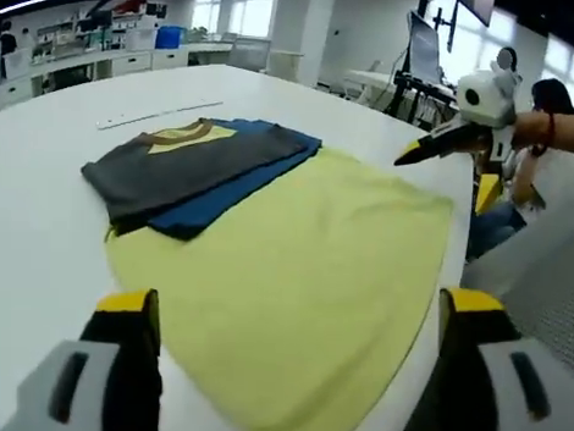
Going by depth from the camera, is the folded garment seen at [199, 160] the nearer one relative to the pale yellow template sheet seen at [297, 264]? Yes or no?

No.

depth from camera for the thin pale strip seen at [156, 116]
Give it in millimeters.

Its depth is about 452 mm.

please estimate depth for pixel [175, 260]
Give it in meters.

I'd say 0.201 m.

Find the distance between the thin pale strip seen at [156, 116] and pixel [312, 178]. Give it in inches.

Around 13.9 in, point to point.

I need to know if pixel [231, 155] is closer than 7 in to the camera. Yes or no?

No.

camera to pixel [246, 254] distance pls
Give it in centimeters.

I'd estimate 22.2 cm.

